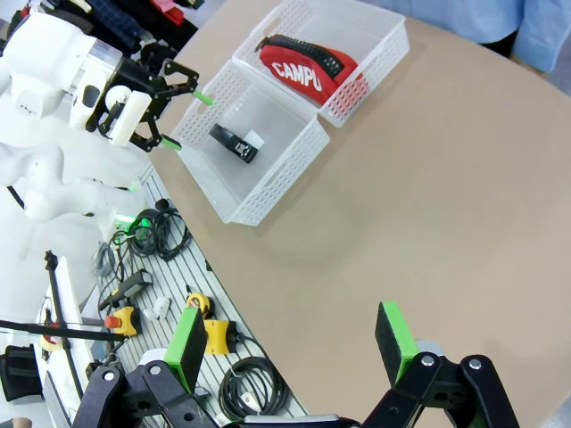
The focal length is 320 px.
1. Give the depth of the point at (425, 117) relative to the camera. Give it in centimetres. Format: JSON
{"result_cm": 43.1}
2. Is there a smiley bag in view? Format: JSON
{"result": false}
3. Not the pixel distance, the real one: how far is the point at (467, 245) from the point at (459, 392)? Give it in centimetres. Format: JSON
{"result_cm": 32.7}
